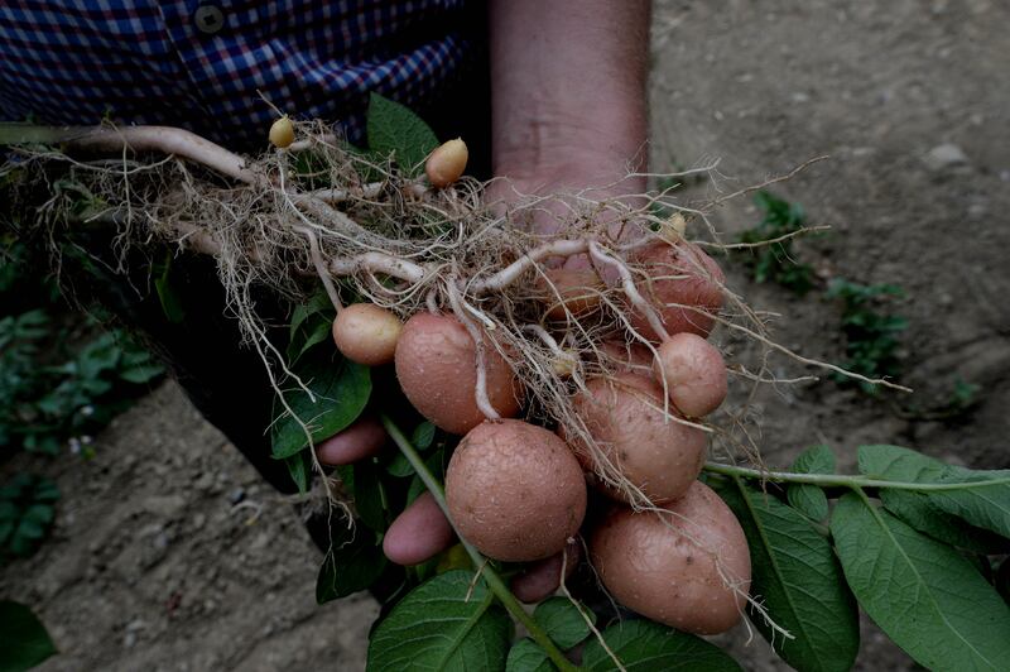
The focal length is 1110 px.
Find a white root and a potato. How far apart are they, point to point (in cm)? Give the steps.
White root: pixel (479, 351), depth: about 51.0 cm
Potato: pixel (676, 562), depth: about 49.6 cm
Gap in the image plane: about 12.9 cm
Depth gap = 51.0 - 49.6 = 1.4 cm
Total distance = sqrt(gap in the image plane^2 + depth gap^2) = sqrt(12.9^2 + 1.4^2) = 13.0 cm
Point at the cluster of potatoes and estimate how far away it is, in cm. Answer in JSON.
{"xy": [620, 423], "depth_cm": 50.0}
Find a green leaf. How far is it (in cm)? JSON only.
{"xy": [327, 406], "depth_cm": 56.5}
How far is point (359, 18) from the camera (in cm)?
62.2
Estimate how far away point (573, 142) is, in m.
0.674
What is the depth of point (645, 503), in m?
0.502
